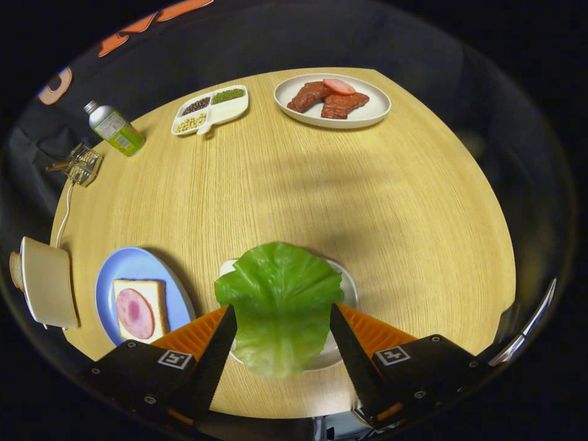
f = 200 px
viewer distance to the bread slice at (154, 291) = 18.7 cm
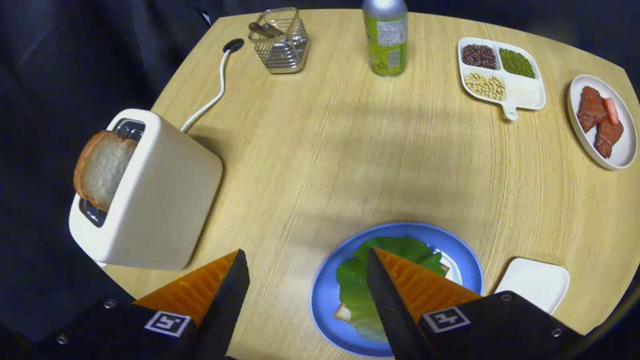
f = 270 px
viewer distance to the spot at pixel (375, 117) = 39.9 cm
